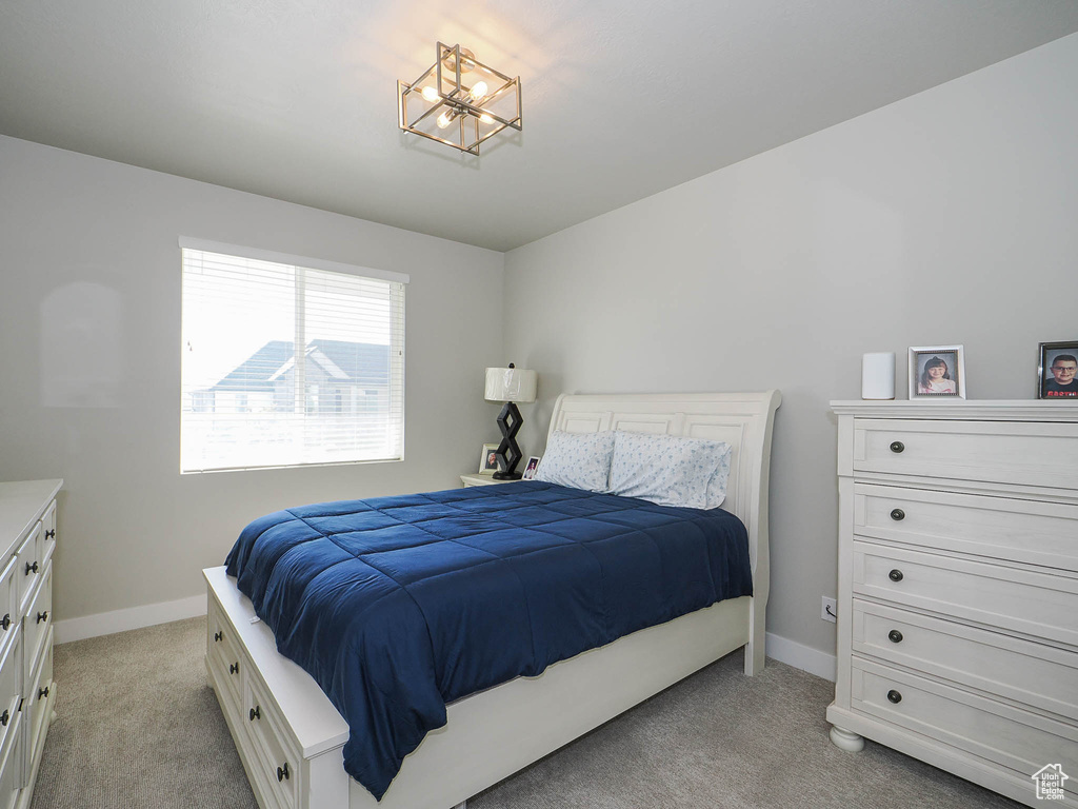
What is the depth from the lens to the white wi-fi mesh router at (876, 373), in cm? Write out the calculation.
Opposite edges: (878, 352), (878, 400)
Physical span across the line of sight ≈ 19.1 cm
Span in the image = 400 - 352 = 48 px
Focal length ≈ 520 px
Depth = focal length · physical span / span in the image = 520 · 19.1 / 48 = 206.9 cm
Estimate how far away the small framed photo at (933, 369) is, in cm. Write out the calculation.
Opposite edges: (908, 372), (964, 372)
Physical span across the line of sight ≈ 21.6 cm
Span in the image = 964 - 908 = 56 px
Depth = focal length · physical span / span in the image = 520 · 21.6 / 56 = 200.6 cm
